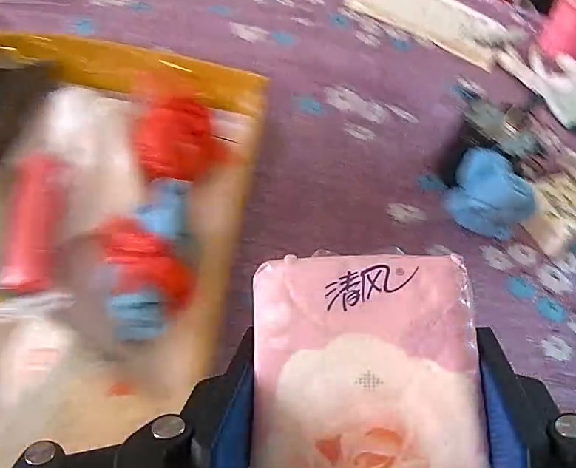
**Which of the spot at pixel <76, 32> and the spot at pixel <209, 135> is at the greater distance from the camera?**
spot at pixel <76, 32>

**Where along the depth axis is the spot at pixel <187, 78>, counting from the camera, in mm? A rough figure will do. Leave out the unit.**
282

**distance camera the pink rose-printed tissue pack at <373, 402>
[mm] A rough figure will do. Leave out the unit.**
95

